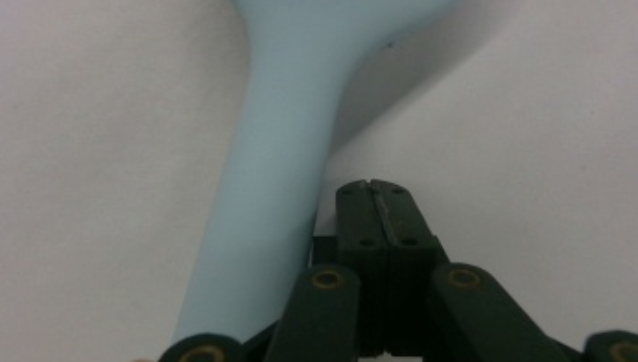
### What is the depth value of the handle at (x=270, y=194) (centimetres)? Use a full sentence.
The handle at (x=270, y=194) lies at roughly 9.0 centimetres from the camera.

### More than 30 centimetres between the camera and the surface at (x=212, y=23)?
no

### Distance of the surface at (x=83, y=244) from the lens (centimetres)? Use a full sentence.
The distance between the lens and the surface at (x=83, y=244) is 12.0 centimetres.

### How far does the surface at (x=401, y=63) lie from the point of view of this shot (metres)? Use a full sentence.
The range from the camera to the surface at (x=401, y=63) is 0.118 metres.

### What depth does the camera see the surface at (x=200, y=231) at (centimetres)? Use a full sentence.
The distance between the lens and the surface at (x=200, y=231) is 11.8 centimetres.

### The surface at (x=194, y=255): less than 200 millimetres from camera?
yes

